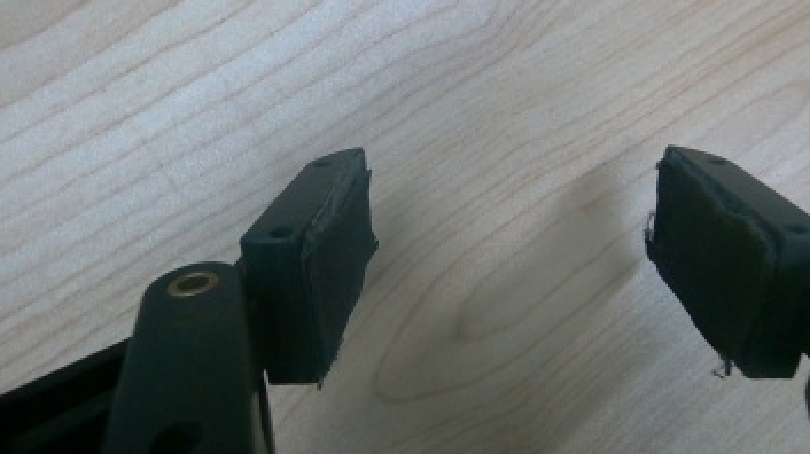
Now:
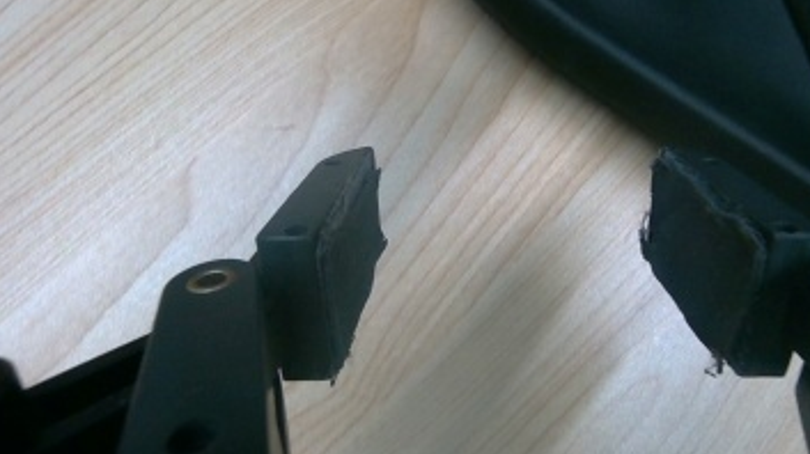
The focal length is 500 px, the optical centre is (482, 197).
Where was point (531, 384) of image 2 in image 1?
[679, 65]
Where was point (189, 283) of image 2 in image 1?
on the gripper
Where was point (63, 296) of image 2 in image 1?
out of view
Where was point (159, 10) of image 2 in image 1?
out of view
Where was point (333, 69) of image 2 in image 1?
out of view
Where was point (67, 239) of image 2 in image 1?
out of view
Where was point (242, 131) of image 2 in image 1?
out of view
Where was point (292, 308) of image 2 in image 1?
on the gripper
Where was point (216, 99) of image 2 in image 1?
out of view
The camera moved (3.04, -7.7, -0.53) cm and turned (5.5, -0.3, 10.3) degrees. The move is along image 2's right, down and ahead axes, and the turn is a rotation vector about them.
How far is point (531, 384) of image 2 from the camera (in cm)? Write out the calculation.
Same point in image 1: (679, 65)
Lens distortion: small
Without the rotation = (679, 65) rotated by (-5.5, 0.3, -10.3) degrees = (655, 82)
Parallax in y = 82 - 384 = -302 px
Pixels from centre = 82 - 197 = -115 px
Depth = (focal length · move down - pixels from centre · move ahead) / parallax = (500 · (-7.7) - (-115) · (-0.53)) / (-302) = (-3850 - 60.95) / (-302) = -3910.95 / (-302) = 13.0 cm
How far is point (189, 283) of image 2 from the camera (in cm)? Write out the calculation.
Same point in image 1: it moves with the camera, so can't triangulate
Depth by eye ≈ 7.1 cm
